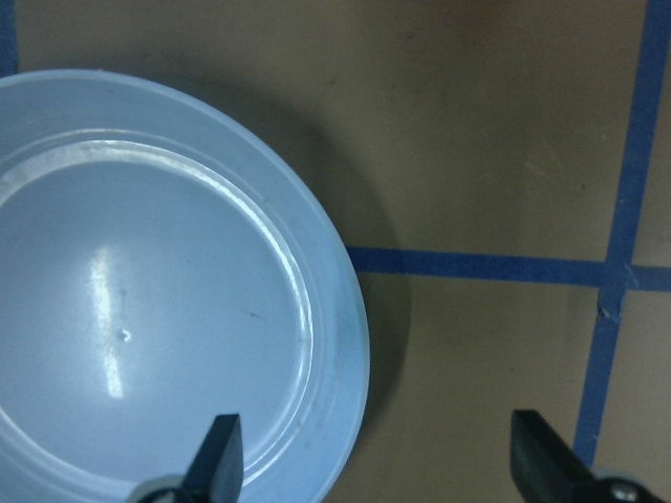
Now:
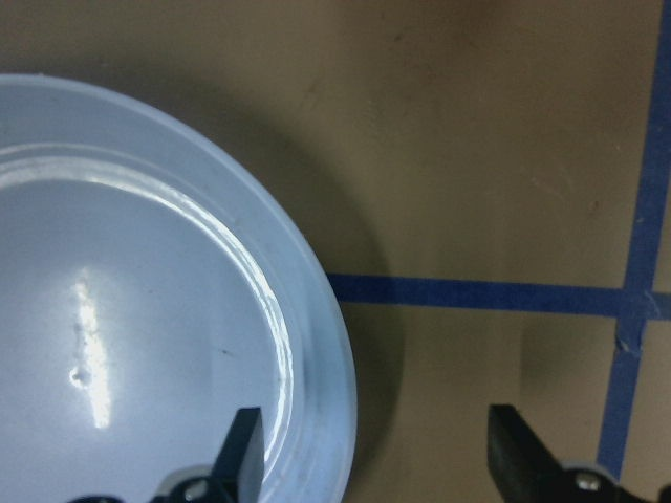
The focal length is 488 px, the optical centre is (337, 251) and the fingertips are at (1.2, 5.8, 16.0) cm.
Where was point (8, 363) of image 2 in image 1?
[61, 323]
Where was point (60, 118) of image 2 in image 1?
[112, 107]
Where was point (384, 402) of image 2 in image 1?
[392, 360]
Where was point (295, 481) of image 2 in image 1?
[313, 428]
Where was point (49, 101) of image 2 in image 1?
[103, 92]
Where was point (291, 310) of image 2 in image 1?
[313, 279]
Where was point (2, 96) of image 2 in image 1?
[60, 88]
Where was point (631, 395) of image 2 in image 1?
[611, 356]
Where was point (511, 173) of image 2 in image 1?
[507, 158]
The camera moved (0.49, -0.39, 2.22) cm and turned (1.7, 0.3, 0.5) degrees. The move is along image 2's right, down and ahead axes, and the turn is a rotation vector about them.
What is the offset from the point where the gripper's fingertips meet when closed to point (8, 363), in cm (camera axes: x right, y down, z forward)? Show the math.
In image 1: (61, 323)
Lens distortion: small
With the camera's turn undone = (61, 323) rotated by (-1.7, -0.3, -0.5) degrees = (57, 341)
Parallax in x = 57 - 8 = 49 px
Pixels from centre = 57 - 337 = -280 px
Depth = (focal length * move right - pixels from centre * move ahead) / parallax = (488 * 0.49 - (-280) * 2.22) / 49 = (239.12 - (-621.6)) / 49 = 860.72 / 49 = 17.6 cm
Right of the camera = (x - centre x) * depth / focal length = (8 - 337) * 17.6 / 488 = -11.9 cm
Down from the camera = (y - centre y) * depth / focal length = (363 - 251) * 17.6 / 488 = 4.0 cm
Offset = (right, down, depth) - fingertips = (-11.9, 4.0, 17.6) - (1.2, 5.8, 16.0) = (-13.1, -1.8, 1.6) cm
Between the fingers? no
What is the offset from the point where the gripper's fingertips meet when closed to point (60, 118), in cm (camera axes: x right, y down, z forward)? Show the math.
In image 1: (112, 107)
Lens distortion: small
With the camera's turn undone = (112, 107) rotated by (-1.7, -0.3, -0.5) degrees = (110, 124)
Parallax in x = 110 - 60 = 50 px
Pixels from centre = 110 - 337 = -227 px
Depth = (focal length * move right - pixels from centre * move ahead) / parallax = (488 * 0.49 - (-227) * 2.22) / 50 = (239.12 - (-503.94)) / 50 = 743.06 / 50 = 14.9 cm
Right of the camera = (x - centre x) * depth / focal length = (60 - 337) * 14.9 / 488 = -8.5 cm
Down from the camera = (y - centre y) * depth / focal length = (118 - 251) * 14.9 / 488 = -4.1 cm
Offset = (right, down, depth) - fingertips = (-8.5, -4.1, 14.9) - (1.2, 5.8, 16.0) = (-9.7, -9.9, -1.1) cm
Between the fingers? no
